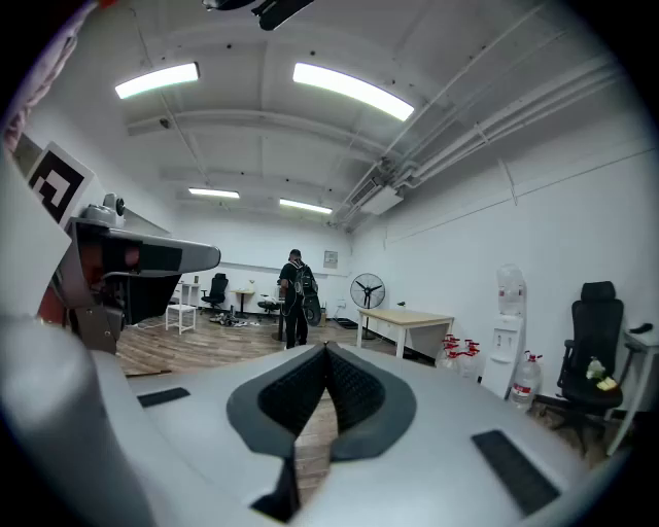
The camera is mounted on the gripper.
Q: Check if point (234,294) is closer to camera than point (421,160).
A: No.
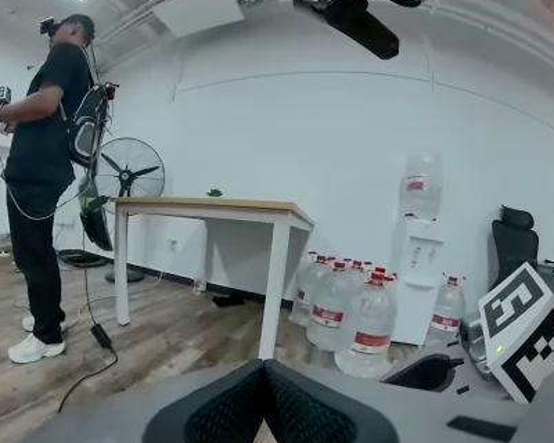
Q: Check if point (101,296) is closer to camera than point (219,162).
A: Yes.
